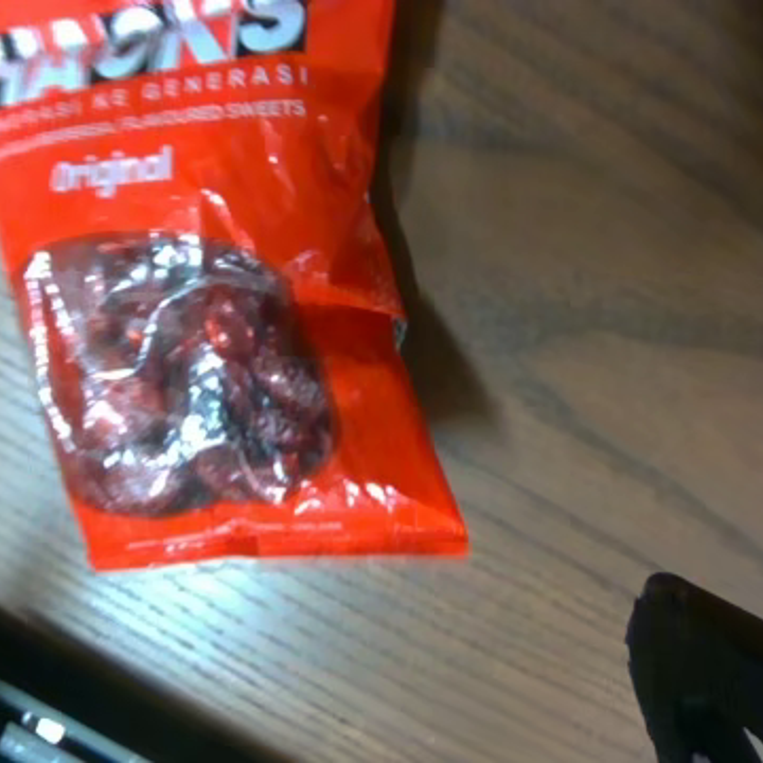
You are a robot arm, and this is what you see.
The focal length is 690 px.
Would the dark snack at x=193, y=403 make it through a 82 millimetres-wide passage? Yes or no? yes
